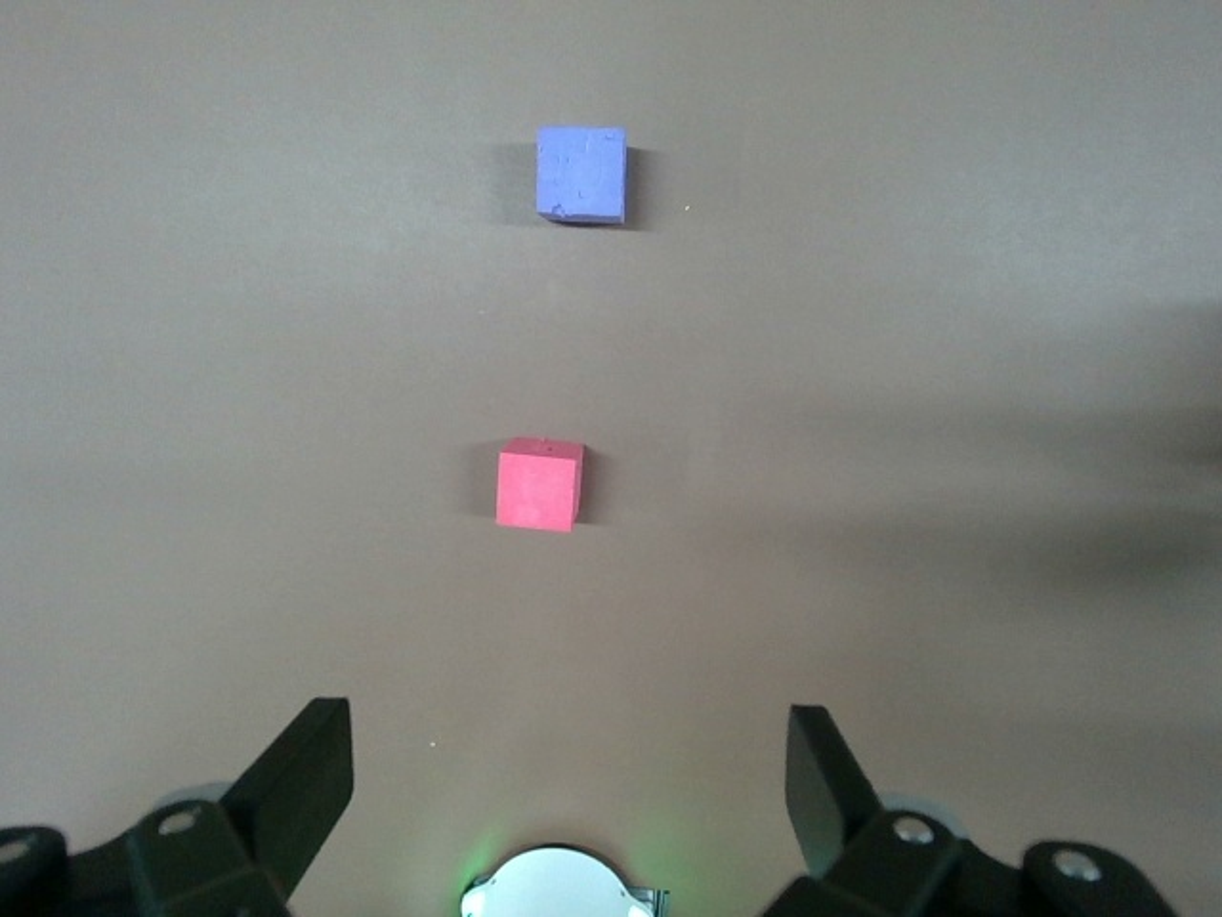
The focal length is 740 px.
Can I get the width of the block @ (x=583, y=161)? 0.062 m or so.
